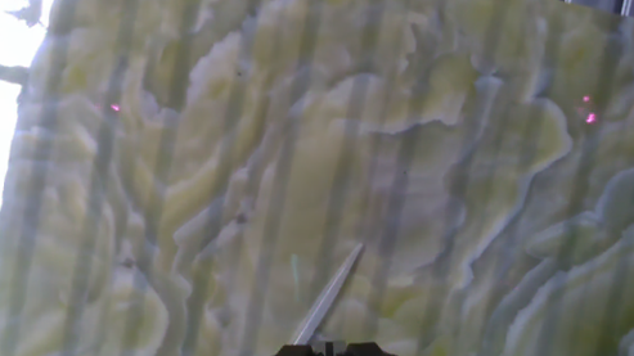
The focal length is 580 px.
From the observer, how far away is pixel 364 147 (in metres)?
0.393

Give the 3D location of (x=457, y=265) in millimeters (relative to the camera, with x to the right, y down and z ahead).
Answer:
(96, 60, 394)

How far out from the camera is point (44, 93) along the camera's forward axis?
39.7 centimetres

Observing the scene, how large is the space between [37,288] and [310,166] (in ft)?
0.665

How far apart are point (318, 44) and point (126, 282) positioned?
20.7 cm

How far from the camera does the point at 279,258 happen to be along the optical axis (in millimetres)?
397

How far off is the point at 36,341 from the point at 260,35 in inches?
10.14

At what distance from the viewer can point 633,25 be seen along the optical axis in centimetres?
38.4

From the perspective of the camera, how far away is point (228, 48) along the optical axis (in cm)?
39.3

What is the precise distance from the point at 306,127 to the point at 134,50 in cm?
12.5

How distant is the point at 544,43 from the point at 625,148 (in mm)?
90

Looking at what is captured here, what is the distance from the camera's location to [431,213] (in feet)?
1.290

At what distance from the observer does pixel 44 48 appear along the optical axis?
0.396 metres

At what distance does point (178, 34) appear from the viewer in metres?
0.394

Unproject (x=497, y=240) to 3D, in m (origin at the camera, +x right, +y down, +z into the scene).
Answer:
(0.123, 0.043, 0.392)

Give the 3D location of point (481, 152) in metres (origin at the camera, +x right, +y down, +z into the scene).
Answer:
(0.112, -0.017, 0.390)

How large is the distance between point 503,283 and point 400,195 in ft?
0.306

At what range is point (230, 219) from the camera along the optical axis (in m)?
0.397
